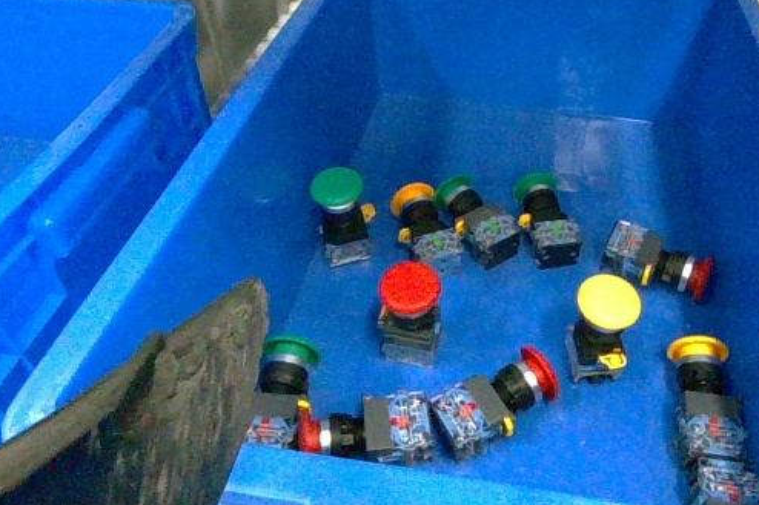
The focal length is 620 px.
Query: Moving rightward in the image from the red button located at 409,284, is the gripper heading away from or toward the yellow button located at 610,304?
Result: toward
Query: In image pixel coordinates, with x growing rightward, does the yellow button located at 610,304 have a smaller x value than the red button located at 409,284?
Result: no
